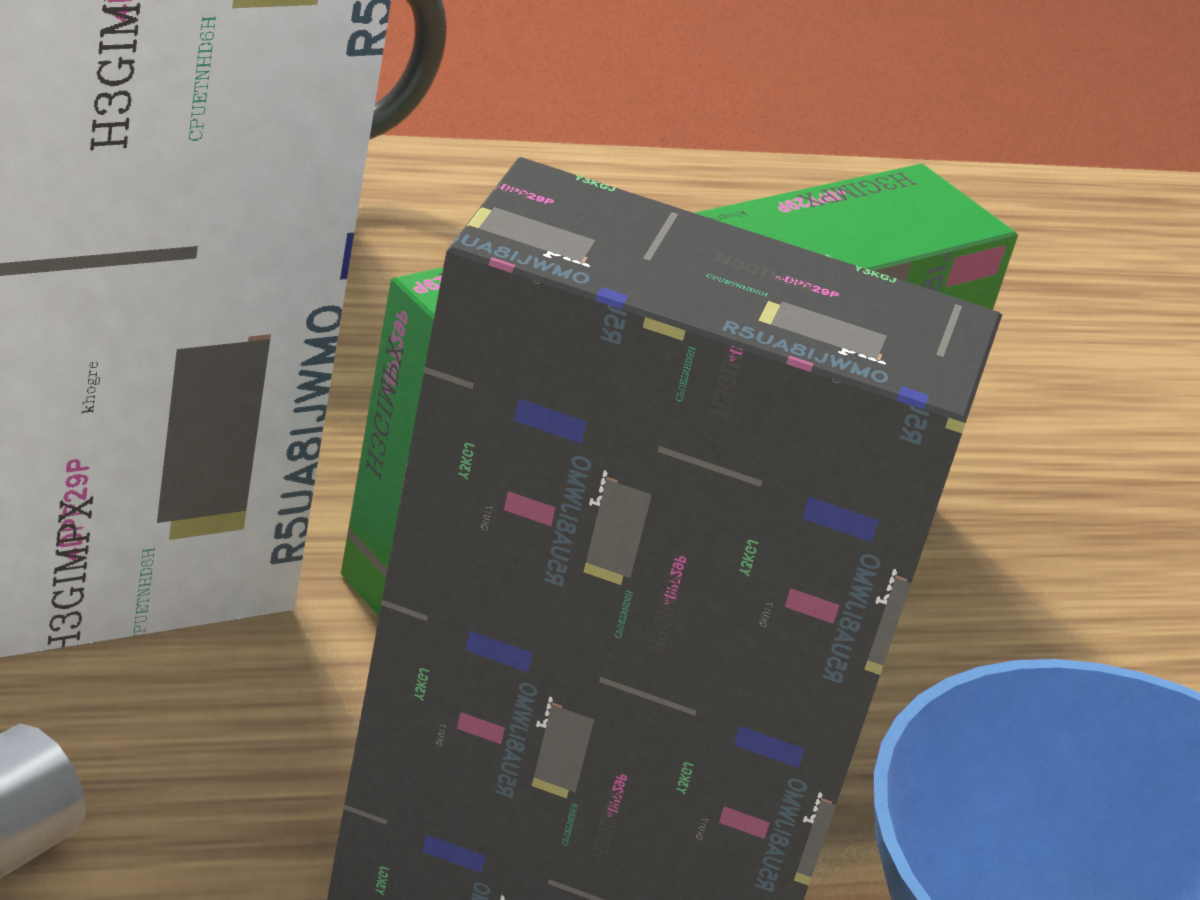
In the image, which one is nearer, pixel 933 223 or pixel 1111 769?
pixel 1111 769

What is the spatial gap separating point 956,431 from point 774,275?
0.157 feet

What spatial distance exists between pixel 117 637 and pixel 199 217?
0.387 feet

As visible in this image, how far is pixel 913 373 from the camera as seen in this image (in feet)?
1.414

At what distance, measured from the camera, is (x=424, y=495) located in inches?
18.29

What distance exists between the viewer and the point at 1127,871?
59.3cm

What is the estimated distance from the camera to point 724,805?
18.98 inches

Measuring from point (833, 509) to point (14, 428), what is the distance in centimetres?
20.2

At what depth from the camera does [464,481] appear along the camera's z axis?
1.510 feet

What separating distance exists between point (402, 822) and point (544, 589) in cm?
7.2

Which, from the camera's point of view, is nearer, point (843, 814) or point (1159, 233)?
point (843, 814)

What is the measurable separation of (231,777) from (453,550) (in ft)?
0.419

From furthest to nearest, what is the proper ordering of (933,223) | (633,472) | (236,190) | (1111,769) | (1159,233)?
(1159,233) → (933,223) → (1111,769) → (236,190) → (633,472)

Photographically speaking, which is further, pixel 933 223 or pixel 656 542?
pixel 933 223

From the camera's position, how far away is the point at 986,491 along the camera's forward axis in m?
0.724

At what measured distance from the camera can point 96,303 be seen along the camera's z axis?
0.537 meters

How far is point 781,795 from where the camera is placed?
0.477 meters

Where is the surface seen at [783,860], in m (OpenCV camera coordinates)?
(0.036, 0.080, 0.485)

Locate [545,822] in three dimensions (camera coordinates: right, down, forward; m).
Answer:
(-0.011, 0.075, 0.498)

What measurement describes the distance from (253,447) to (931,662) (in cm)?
19.2

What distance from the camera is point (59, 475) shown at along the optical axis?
56.1 cm

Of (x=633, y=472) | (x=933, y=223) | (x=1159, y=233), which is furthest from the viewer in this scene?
(x=1159, y=233)

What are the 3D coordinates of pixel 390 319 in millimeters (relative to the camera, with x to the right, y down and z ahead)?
(-50, -31, 588)
